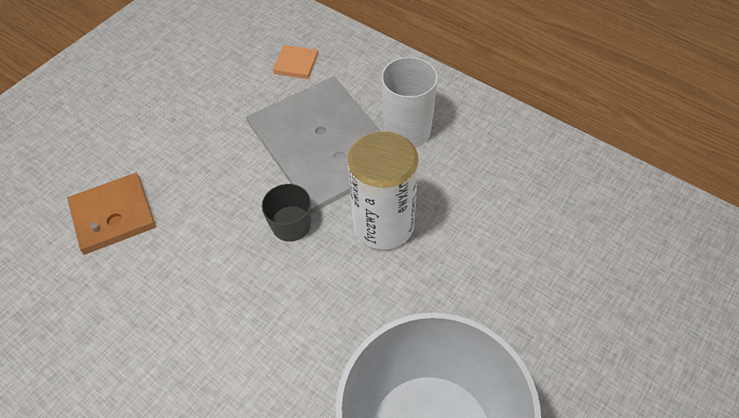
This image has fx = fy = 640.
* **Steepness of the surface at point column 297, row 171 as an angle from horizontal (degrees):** 0
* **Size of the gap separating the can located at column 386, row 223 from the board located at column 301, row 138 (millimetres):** 23
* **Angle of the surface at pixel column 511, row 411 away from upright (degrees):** 15
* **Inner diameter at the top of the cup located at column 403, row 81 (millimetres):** 58
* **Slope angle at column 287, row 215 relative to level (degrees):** 0
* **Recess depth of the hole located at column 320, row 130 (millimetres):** 6
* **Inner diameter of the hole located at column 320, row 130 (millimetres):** 13
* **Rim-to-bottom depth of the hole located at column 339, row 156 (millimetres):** 3
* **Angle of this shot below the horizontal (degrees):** 57
